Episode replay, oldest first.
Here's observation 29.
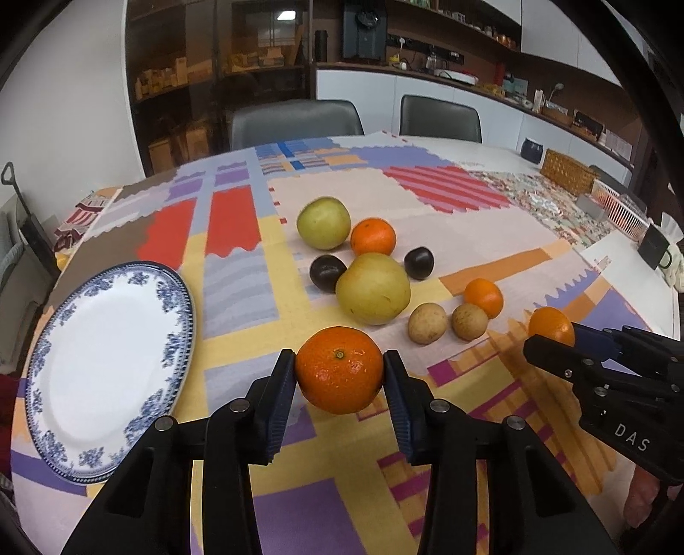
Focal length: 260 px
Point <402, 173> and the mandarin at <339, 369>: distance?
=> 409 mm
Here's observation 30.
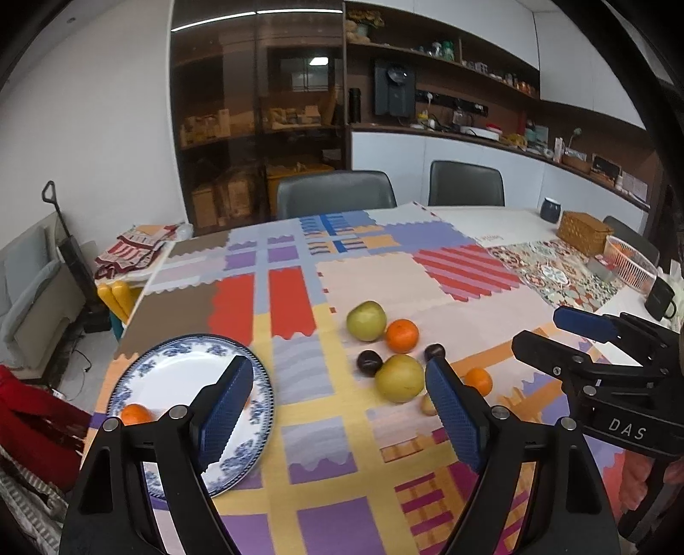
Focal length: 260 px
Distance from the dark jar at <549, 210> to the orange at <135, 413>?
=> 1273 mm
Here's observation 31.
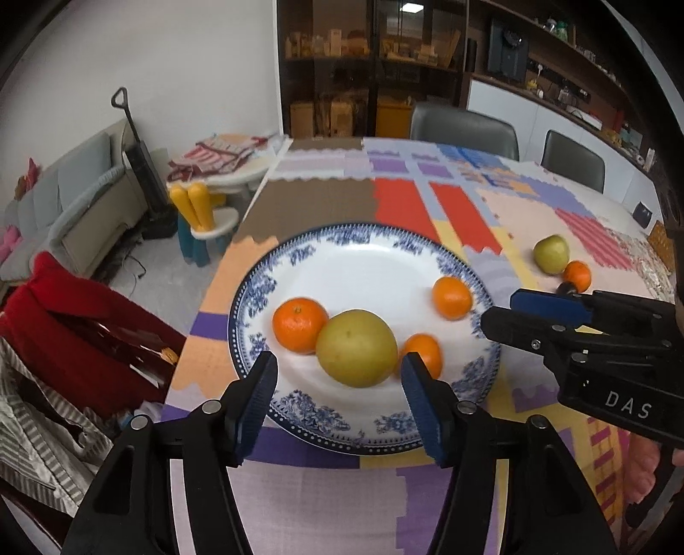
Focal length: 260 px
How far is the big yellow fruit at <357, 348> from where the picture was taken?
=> 144 mm
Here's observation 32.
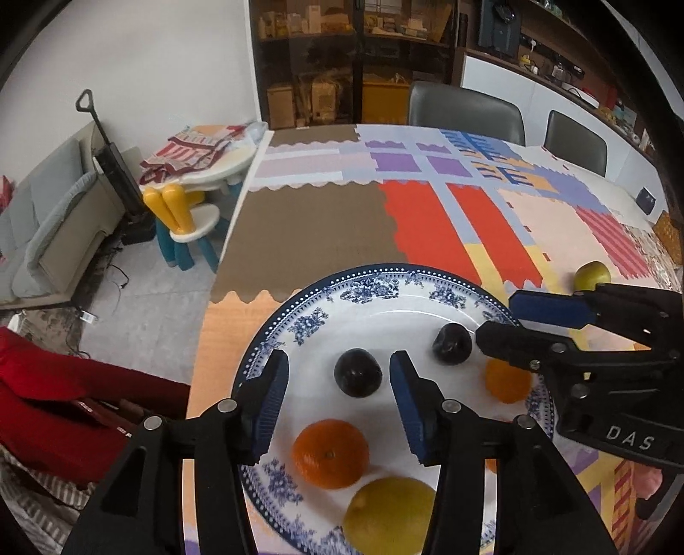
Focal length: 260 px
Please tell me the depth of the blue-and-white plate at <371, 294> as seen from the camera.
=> 195 mm
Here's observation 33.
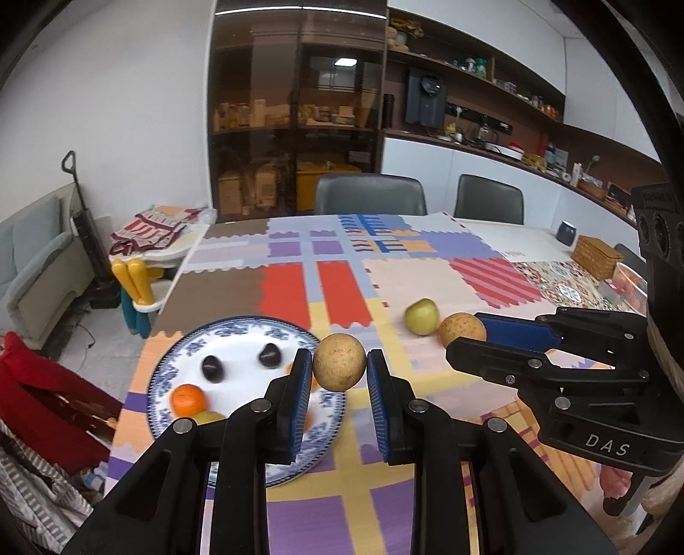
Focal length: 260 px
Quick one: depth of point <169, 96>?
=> 981 mm
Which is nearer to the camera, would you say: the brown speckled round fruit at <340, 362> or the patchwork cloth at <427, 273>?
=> the brown speckled round fruit
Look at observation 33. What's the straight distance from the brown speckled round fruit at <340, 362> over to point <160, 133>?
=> 1758 mm
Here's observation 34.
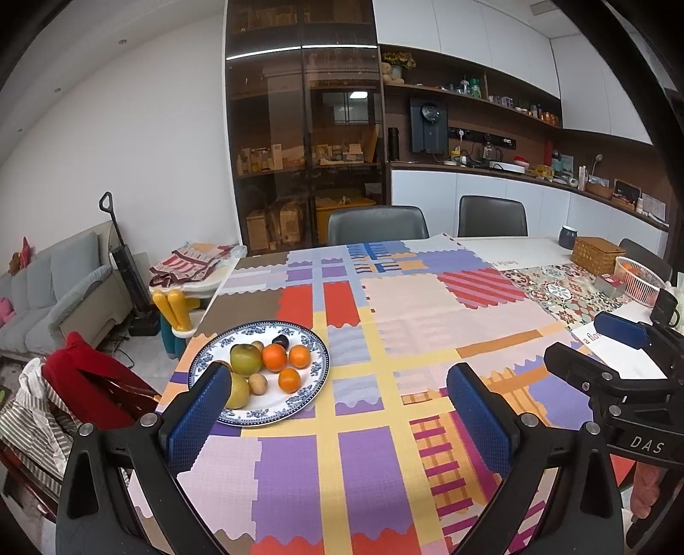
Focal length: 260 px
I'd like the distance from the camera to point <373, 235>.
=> 905 mm
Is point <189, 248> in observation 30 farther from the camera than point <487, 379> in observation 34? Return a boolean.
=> true
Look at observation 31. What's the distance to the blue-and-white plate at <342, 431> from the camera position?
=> 142 mm
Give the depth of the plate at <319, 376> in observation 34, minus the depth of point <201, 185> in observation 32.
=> -555 mm
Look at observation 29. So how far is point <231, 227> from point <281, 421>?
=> 251 mm
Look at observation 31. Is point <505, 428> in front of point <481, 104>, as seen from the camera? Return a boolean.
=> true
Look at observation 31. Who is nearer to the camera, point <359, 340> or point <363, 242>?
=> point <359, 340>
